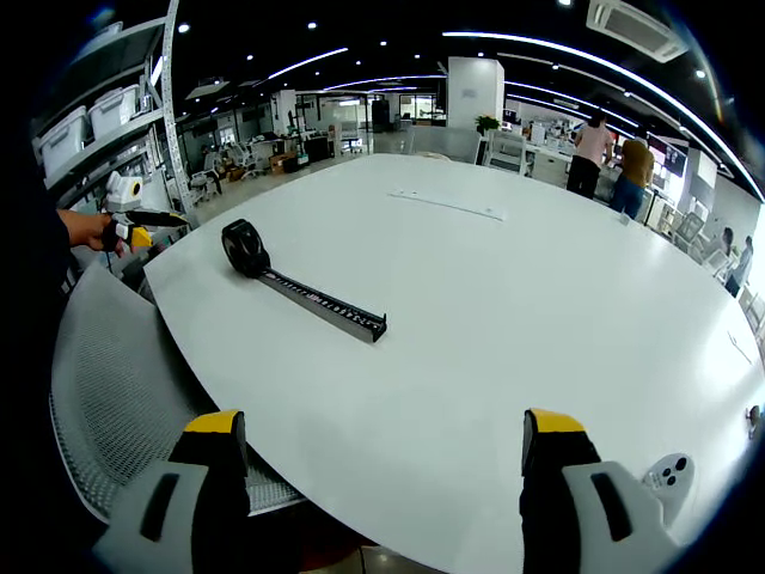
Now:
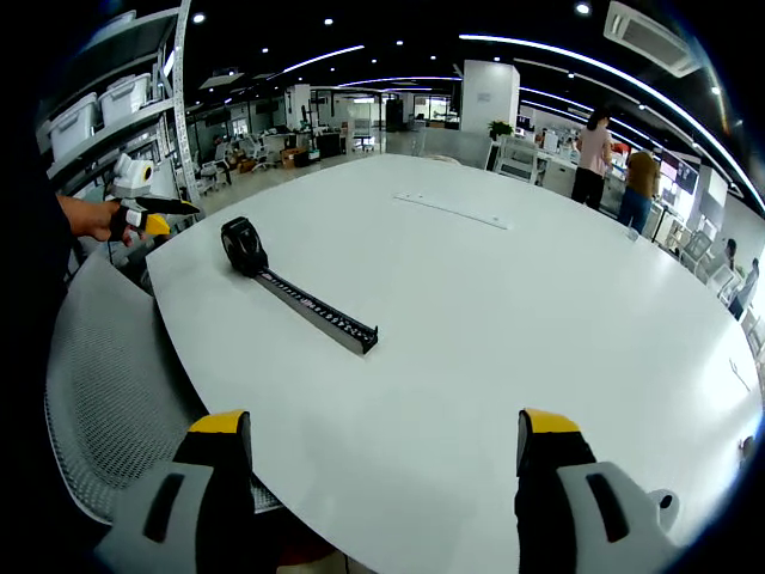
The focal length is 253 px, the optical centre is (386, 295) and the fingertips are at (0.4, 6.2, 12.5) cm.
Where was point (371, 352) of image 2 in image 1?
[381, 340]
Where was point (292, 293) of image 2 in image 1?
[297, 290]
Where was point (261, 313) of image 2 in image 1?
[265, 311]
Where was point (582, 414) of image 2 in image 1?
[584, 401]
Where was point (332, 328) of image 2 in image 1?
[341, 319]
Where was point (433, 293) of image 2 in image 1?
[435, 282]
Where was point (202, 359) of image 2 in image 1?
[208, 358]
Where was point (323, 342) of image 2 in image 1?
[330, 334]
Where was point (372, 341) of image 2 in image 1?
[381, 329]
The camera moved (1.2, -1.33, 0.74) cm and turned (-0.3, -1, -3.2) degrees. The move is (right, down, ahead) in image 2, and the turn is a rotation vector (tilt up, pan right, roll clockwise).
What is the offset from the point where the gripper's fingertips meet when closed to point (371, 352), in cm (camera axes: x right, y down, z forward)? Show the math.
Match in image 1: (381, 340)
Lens distortion: small
With the camera's turn undone = (381, 340) rotated by (0.3, 1, 3.2) degrees = (383, 338)
Disparity in y = 338 - 352 = -14 px
Pixels from centre = 338 - 295 = 43 px
Depth = (focal length × move down - pixels from centre × move ahead) / disparity = (253 × (-1.33) - 43 × 0.74) / (-14) = (-336.49 - 31.82) / (-14) = -368.31 / (-14) = 26.3 cm
Right of the camera ≈ -1.7 cm
Down from the camera ≈ 6.0 cm
Offset = (right, down, depth) - fingertips = (-1.7, 6.0, 26.3) - (0.4, 6.2, 12.5) = (-2.1, -0.2, 13.8) cm
Between the fingers? no
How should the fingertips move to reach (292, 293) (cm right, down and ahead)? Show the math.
Match in image 1: (297, 290)
Lens distortion: too large to triangulate
Estimated depth ≈ 32.0 cm
Right of the camera ≈ -12.6 cm
Down from the camera ≈ -0.3 cm
Offset = (right, down, depth) - fingertips = (-12.6, -0.3, 32.0) - (0.4, 6.2, 12.5) = (-13.0, -6.5, 19.5) cm
Between the fingers? no
